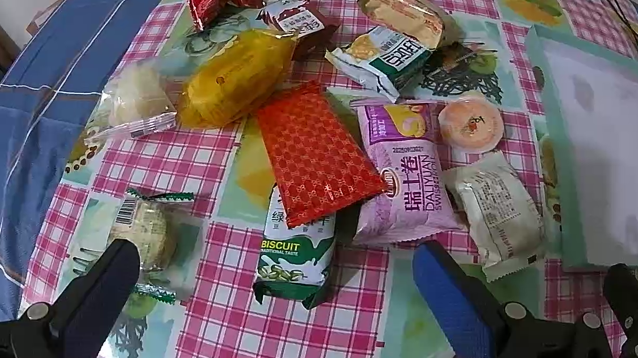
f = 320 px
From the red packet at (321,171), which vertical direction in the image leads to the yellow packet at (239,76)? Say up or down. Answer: Up.
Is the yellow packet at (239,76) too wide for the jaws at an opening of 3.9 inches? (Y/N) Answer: N.
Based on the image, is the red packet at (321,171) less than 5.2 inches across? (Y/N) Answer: Y.
